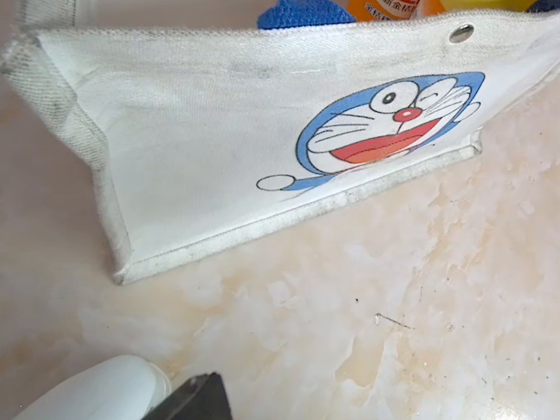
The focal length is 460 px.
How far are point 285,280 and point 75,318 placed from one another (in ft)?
0.42

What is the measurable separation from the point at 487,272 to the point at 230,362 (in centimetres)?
22.2

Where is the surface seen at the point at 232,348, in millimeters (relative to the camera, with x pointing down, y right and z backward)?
(87, -25, -359)

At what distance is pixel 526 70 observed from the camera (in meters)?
0.26

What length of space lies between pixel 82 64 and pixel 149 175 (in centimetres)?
9.5

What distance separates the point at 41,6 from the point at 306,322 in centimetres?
27.0

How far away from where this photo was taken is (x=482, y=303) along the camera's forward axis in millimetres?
389

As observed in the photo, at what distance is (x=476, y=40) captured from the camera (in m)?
0.19

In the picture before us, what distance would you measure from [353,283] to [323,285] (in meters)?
0.02

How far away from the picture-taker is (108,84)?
0.545ft

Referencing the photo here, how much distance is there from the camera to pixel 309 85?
19.8cm

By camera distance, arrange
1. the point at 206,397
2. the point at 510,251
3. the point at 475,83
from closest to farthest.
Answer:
the point at 206,397
the point at 475,83
the point at 510,251

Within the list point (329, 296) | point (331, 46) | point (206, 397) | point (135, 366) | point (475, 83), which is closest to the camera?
point (206, 397)

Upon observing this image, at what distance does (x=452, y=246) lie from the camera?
40.1 centimetres

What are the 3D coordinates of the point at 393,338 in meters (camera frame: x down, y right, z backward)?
(0.096, 0.092, -0.373)

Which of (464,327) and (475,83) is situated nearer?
(475,83)

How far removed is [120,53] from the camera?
15.2cm

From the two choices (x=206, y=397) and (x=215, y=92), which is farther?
(x=215, y=92)

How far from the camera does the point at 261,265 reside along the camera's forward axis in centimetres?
37.6

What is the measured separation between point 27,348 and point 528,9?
0.35 metres

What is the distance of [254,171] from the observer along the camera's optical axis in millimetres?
278

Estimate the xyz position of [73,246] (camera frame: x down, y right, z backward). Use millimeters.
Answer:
(18, -124, -366)

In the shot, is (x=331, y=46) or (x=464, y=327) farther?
(x=464, y=327)
